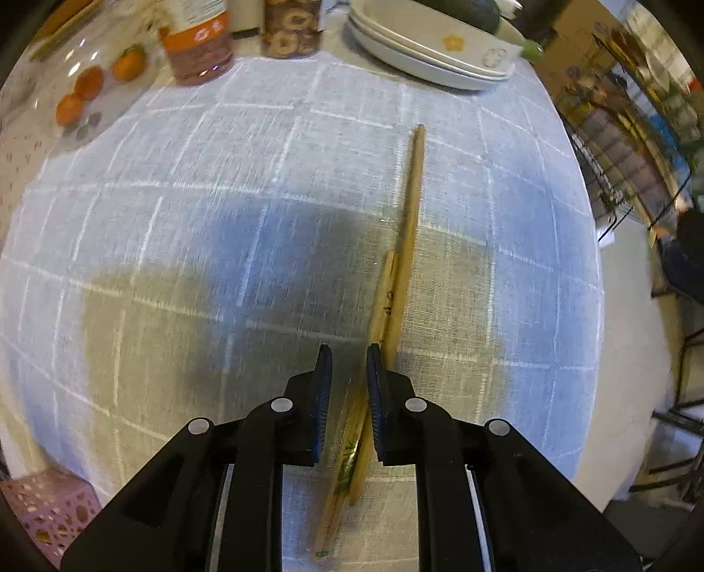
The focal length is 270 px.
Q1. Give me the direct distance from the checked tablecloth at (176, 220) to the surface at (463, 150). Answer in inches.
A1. about 7.8 inches

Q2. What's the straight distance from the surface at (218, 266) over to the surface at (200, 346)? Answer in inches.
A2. about 1.7 inches

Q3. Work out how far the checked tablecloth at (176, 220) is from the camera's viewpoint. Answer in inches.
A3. about 5.0 inches

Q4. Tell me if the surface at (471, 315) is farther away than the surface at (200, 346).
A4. yes

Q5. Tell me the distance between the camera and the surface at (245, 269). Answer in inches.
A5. about 5.1 inches

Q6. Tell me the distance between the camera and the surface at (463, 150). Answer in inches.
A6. about 6.7 inches

